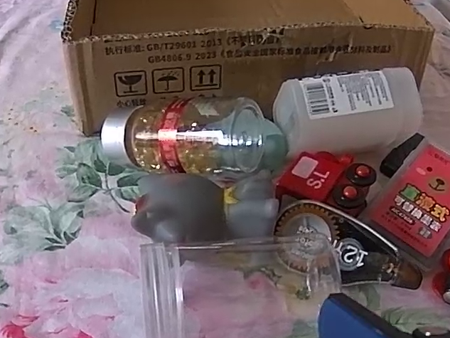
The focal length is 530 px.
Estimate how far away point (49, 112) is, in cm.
39.0
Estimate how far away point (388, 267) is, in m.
0.260
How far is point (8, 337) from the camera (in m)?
0.259
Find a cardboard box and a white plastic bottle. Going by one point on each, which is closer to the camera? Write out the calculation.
Cardboard box: pixel (190, 7), depth ≈ 48.6 cm
White plastic bottle: pixel (337, 113), depth ≈ 29.6 cm
Comparison: 29.6 < 48.6
Answer: white plastic bottle
